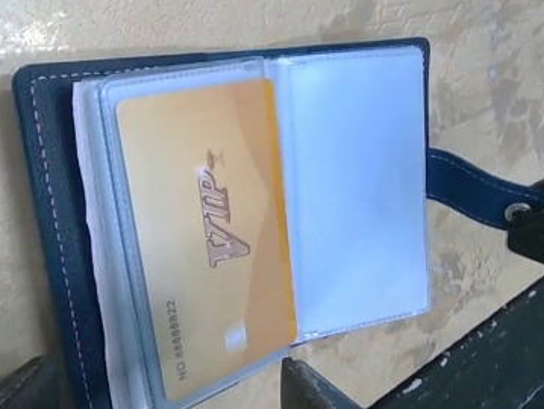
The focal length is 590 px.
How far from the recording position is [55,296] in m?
0.142

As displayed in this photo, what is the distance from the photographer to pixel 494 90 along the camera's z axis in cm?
30.0

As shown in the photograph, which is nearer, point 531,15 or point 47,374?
point 47,374

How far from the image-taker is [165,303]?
163 millimetres

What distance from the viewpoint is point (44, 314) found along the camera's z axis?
150mm

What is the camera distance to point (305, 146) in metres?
0.194

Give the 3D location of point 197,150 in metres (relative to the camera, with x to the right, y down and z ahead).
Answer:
(-0.021, -0.015, 0.167)

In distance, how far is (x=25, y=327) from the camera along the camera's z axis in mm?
146

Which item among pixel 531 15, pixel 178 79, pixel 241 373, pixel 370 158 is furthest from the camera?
pixel 531 15

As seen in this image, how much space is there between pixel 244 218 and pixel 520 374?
244 mm

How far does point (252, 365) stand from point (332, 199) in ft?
0.202

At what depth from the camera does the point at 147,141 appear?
0.507 ft

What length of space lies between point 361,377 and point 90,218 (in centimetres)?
15.2

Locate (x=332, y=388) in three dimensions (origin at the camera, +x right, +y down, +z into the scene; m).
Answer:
(0.012, 0.037, 0.119)

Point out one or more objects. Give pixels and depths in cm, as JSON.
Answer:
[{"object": "amber-yellow VIP card", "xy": [199, 259], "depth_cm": 17.0}, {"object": "pale empty-looking sleeve", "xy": [352, 191], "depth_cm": 20.8}, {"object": "card holder", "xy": [47, 252], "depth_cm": 14.0}]

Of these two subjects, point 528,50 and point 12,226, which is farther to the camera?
point 528,50

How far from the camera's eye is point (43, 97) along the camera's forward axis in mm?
137

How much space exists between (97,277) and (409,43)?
154 mm
